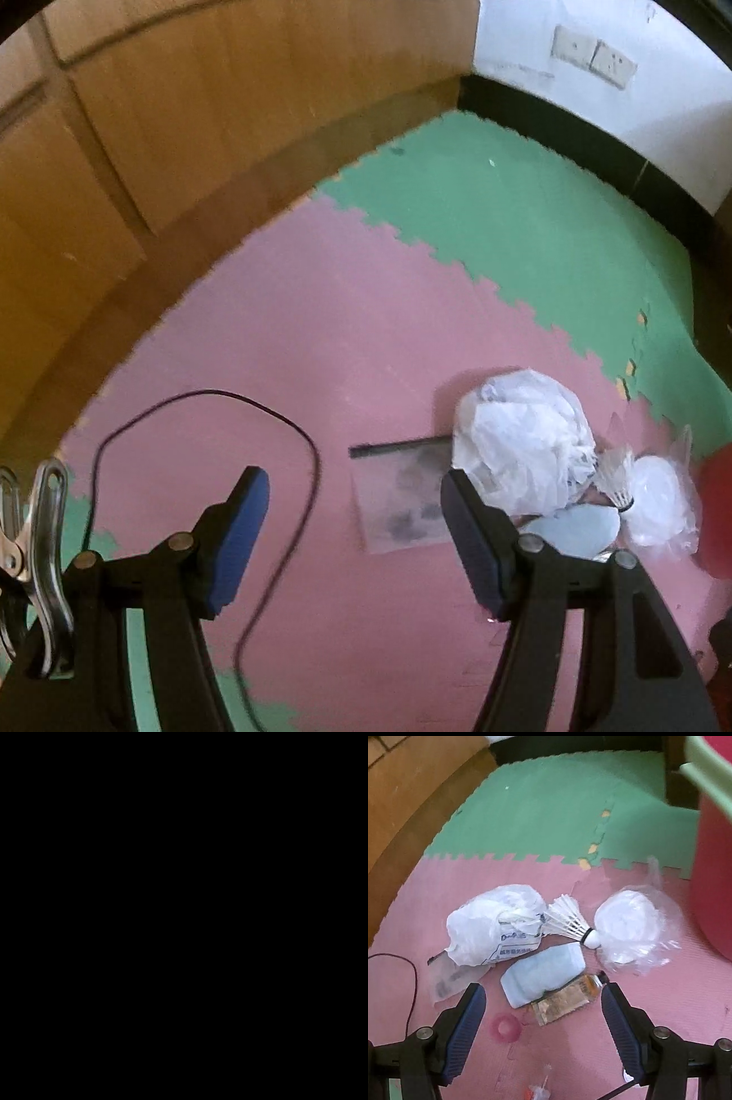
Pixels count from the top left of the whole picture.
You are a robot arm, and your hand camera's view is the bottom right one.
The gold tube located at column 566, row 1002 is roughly 3.7 centimeters across.
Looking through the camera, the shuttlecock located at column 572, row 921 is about 32.4 centimeters away.
